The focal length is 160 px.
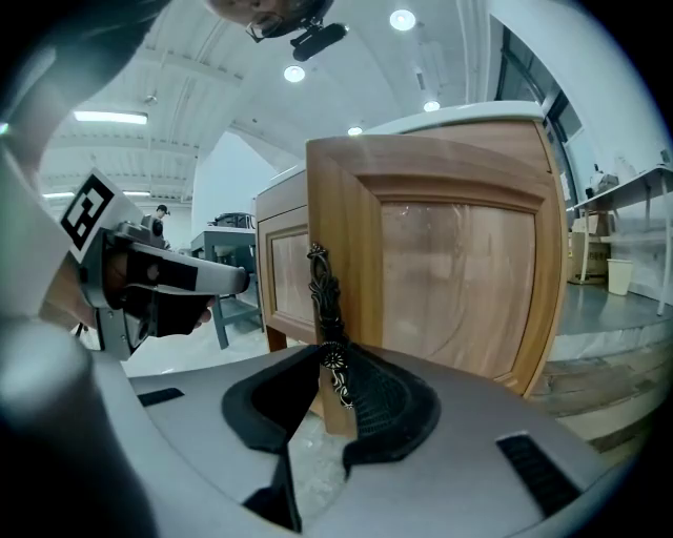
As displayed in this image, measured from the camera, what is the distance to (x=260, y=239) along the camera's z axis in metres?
0.39

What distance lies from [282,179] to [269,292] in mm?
273

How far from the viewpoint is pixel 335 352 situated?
0.10 meters

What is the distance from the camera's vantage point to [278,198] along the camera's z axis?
33.3 cm

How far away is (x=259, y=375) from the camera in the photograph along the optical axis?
6.0cm

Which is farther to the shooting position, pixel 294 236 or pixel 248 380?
pixel 294 236

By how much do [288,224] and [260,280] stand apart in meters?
0.18

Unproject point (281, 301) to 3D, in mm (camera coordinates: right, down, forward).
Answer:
(-129, 89, 359)

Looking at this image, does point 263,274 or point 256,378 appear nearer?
point 256,378

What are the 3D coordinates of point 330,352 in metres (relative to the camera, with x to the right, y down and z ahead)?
(-0.003, 0.062, 0.101)

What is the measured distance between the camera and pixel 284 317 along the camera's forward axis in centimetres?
35.2

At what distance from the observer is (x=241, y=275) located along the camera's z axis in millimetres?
135

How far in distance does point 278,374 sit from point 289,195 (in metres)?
0.32

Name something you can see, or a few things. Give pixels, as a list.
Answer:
- thin handle [323, 295]
- door [463, 264]

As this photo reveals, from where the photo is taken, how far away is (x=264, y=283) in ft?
1.25

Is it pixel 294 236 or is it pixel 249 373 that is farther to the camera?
pixel 294 236

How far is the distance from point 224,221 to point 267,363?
298.0cm

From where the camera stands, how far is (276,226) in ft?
1.12
